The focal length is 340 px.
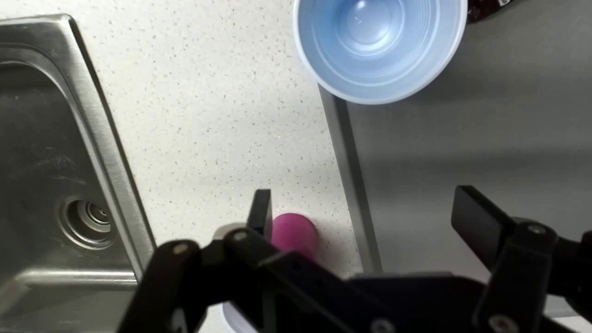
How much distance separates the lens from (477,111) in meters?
0.312

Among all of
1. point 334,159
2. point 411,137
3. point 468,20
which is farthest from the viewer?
point 334,159

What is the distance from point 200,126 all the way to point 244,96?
0.060 m

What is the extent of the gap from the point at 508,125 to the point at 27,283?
824 millimetres

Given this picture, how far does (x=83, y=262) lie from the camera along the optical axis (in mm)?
642

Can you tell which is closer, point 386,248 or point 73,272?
point 386,248

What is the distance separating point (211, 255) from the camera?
0.114 metres

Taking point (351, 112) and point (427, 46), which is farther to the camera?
point (351, 112)

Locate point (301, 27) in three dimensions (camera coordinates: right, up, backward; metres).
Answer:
(0.002, 0.078, -0.196)

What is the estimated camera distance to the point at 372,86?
0.223 metres

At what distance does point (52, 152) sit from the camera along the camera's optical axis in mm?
556

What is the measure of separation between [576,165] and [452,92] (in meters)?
0.141

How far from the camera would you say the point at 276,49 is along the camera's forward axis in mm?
316

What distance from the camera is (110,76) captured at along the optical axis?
34.9 centimetres

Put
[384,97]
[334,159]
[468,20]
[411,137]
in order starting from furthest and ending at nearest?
[334,159] > [411,137] > [468,20] > [384,97]

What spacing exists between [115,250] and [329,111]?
519 mm

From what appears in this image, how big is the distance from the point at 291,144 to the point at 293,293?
27.5 cm

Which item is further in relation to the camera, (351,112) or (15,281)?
(15,281)

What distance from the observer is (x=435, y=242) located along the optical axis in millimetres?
374

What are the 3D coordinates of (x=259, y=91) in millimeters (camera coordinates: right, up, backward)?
(-39, 71, -335)

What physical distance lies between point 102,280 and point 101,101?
1.378 ft

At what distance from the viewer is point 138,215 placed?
16.37 inches

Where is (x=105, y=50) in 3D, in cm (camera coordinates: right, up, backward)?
(-19.4, 11.3, -33.8)
